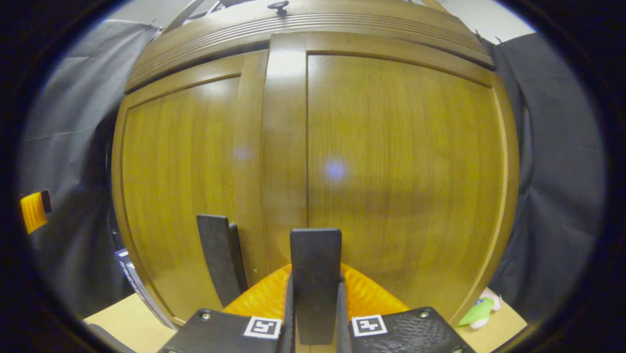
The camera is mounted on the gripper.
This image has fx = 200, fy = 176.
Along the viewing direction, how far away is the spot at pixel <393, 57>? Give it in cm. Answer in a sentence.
The spot at pixel <393, 57> is at a depth of 14.2 centimetres.
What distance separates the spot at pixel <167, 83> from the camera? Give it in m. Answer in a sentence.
The distance from the camera to the spot at pixel <167, 83> is 0.160 metres.
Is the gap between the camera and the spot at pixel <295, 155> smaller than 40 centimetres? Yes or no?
Yes
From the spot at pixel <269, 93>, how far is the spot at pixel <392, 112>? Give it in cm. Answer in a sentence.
The spot at pixel <392, 112> lies at a distance from the spot at pixel <269, 93> of about 10.5 centimetres.
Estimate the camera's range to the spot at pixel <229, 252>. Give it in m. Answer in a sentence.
Looking through the camera, the spot at pixel <229, 252> is about 0.140 metres away.
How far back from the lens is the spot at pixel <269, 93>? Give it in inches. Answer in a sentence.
In camera coordinates, the spot at pixel <269, 93> has a depth of 5.9 inches.
